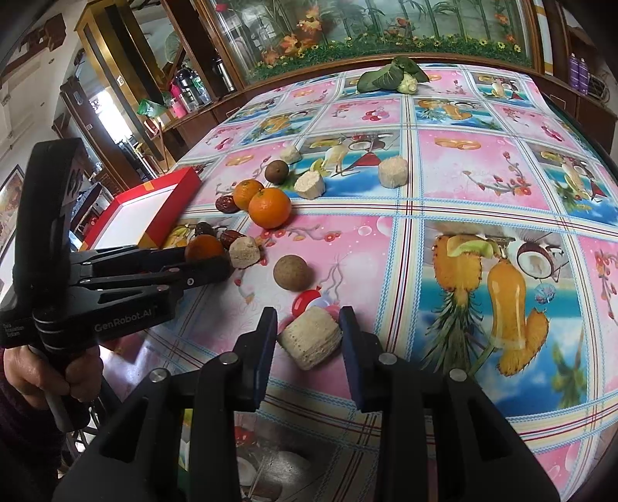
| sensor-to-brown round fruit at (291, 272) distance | 14.1cm |
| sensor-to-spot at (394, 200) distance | 17.4cm |
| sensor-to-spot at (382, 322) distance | 12.0cm |
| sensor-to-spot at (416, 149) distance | 20.7cm |
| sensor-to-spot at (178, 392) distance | 6.0cm |
